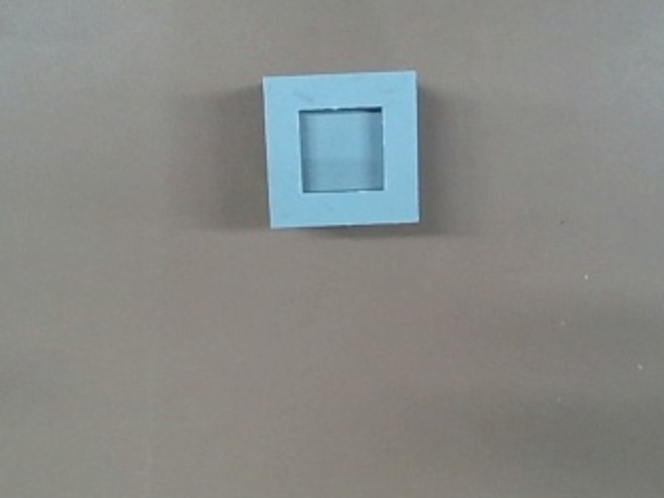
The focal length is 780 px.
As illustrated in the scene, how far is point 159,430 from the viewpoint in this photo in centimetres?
56.9

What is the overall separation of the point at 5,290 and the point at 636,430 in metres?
0.474

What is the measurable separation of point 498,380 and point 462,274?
0.085m

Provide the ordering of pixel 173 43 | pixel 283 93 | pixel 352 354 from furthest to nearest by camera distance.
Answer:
pixel 352 354, pixel 173 43, pixel 283 93

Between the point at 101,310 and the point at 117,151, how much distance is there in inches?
4.51

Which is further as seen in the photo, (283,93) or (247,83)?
(247,83)

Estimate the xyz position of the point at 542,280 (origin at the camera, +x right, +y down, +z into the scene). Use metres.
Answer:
(0.150, 0.022, 0.558)

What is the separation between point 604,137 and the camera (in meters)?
0.541

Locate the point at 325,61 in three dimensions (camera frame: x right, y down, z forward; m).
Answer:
(-0.004, -0.128, 0.526)

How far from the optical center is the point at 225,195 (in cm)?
54.1

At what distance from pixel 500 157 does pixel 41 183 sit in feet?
1.054

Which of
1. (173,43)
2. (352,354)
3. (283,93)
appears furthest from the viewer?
(352,354)

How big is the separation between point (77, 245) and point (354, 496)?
0.275 meters

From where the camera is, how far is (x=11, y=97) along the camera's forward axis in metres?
0.524

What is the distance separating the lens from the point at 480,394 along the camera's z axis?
0.571 meters

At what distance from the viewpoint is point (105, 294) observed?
1.805 ft

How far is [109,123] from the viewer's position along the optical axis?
0.529 meters

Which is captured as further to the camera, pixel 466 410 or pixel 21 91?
pixel 466 410

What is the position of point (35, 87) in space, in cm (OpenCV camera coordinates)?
(-20.4, -11.1, 52.3)

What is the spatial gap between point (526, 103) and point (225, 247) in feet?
0.762

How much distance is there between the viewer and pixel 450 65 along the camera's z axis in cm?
53.0

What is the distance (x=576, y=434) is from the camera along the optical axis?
22.78 inches

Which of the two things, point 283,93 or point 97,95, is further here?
point 97,95
